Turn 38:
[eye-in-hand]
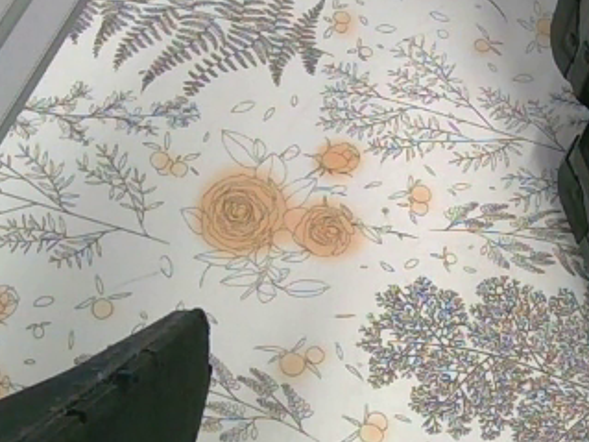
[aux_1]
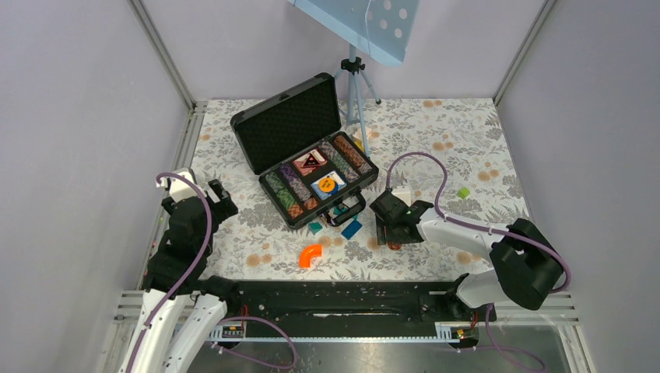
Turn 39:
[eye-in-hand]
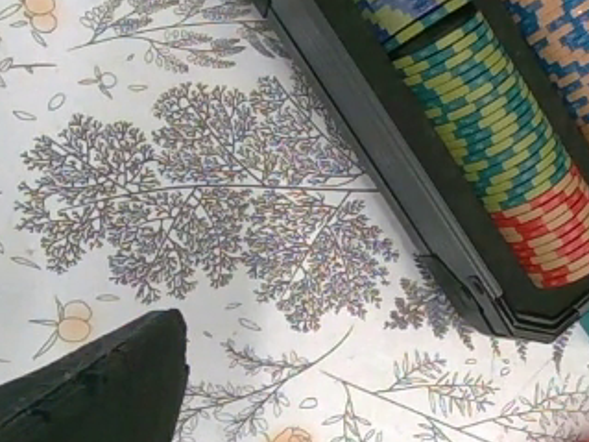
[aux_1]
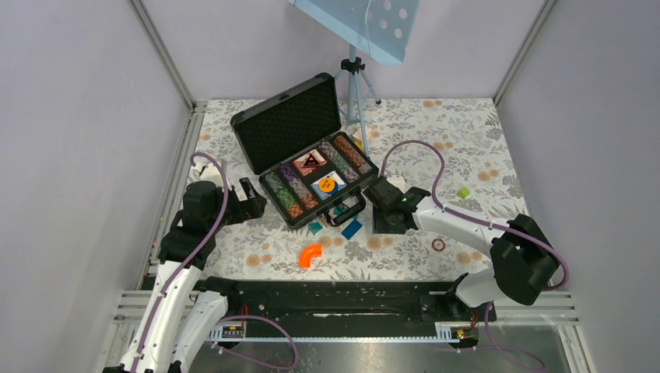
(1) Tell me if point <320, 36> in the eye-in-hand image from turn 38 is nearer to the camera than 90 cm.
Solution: Yep
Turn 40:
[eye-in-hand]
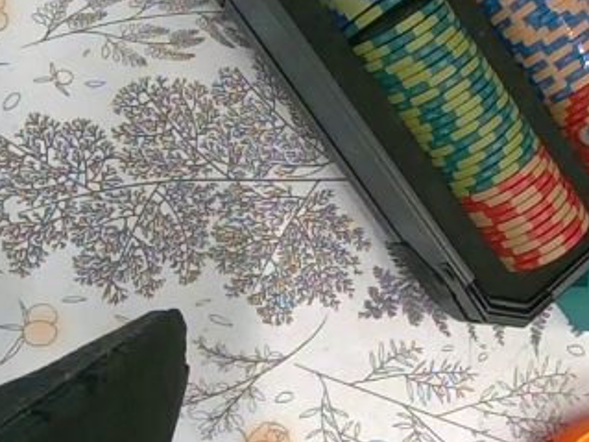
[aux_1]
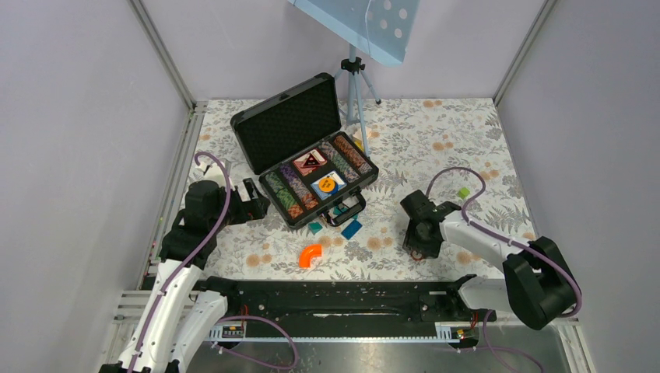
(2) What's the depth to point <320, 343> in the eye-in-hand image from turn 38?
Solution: 37.2 cm, roughly.
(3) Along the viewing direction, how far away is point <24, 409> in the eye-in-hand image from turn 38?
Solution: The camera is 10.0 cm from point <24, 409> in the eye-in-hand image from turn 38.
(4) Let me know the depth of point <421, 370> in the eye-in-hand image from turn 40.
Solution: 32.7 cm, roughly.
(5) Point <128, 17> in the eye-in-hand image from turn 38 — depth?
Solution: 43.2 cm, roughly.
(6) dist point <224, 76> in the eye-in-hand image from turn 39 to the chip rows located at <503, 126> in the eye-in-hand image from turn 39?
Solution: I get 11.5 cm.
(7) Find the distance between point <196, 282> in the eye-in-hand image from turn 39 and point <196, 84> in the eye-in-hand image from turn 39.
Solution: ~7.7 cm
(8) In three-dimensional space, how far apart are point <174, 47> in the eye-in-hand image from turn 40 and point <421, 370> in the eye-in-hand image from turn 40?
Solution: Best guess: 16.3 cm.
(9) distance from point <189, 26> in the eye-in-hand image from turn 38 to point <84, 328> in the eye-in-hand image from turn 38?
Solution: They're about 16.5 cm apart.
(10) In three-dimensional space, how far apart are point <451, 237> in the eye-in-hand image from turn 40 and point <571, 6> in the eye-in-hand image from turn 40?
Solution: I get 9.5 cm.
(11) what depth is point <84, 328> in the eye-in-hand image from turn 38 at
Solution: About 37.3 cm from the camera.
